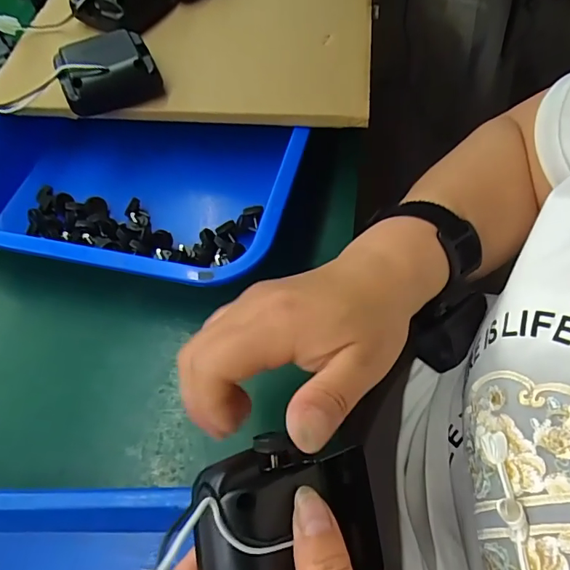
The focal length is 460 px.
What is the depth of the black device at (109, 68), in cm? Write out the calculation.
Endpoints: (61, 89), (154, 61)
Physical size: about 7.5 cm
Apparent size = sqrt((154 - 61)^2 + (89 - 61)^2) = 97 px
Distance from the camera = focal length * physical size / apparent size = 460 * 7.5 / 97 = 35.6 cm
